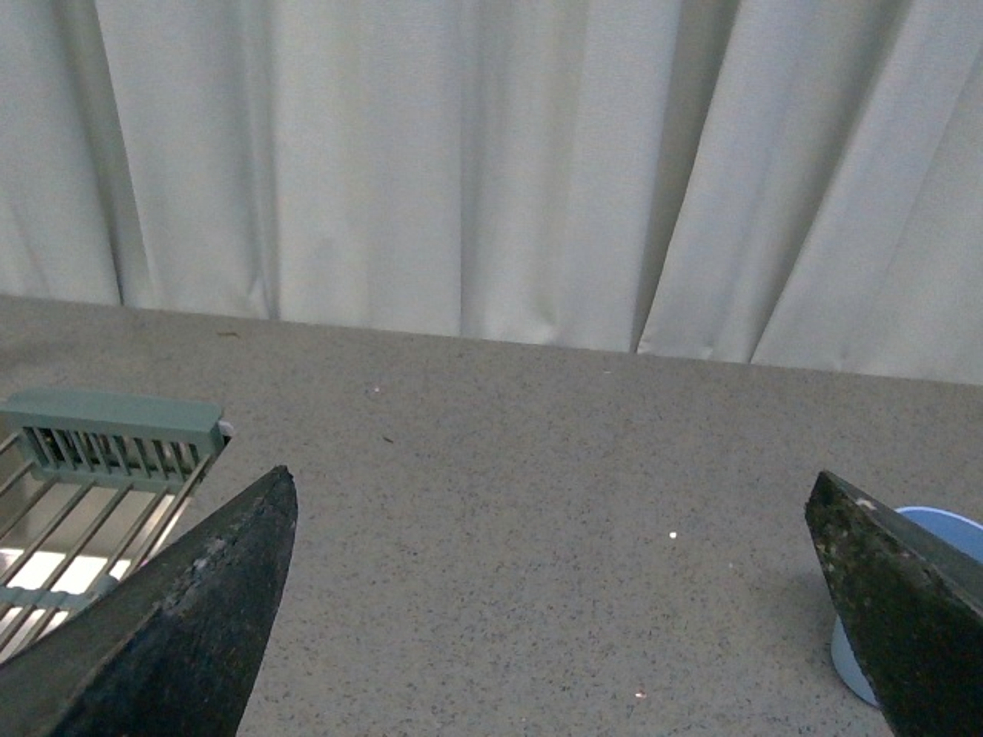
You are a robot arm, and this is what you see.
three-part gripper move to the cup: Right: 25.7 cm / down: 18.1 cm / forward: 17.3 cm
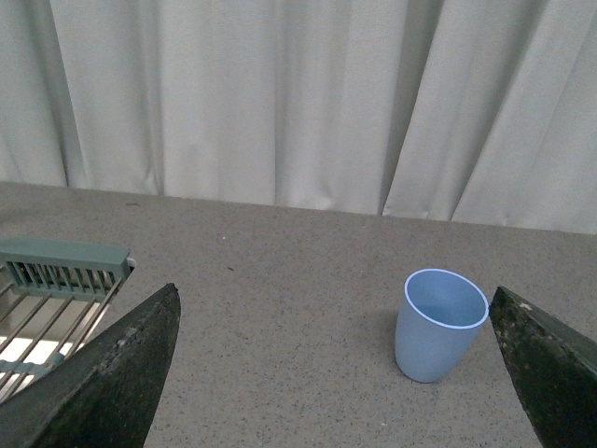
three-part gripper move to the cup: Right: 14.9 cm / down: 21.1 cm / forward: 22.6 cm
